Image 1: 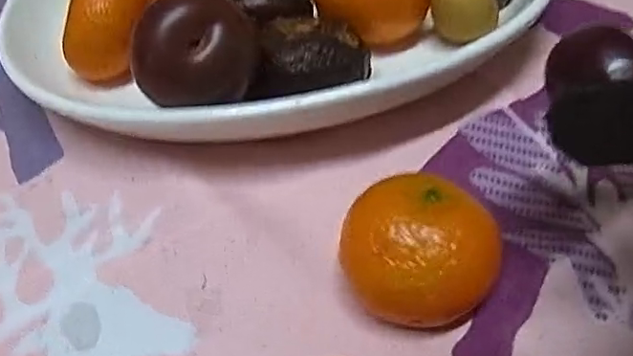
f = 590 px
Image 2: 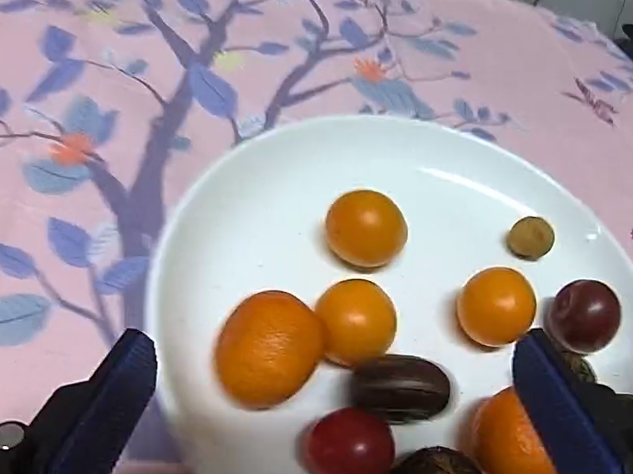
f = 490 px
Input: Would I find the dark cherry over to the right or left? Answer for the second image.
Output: right
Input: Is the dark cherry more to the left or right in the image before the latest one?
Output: right
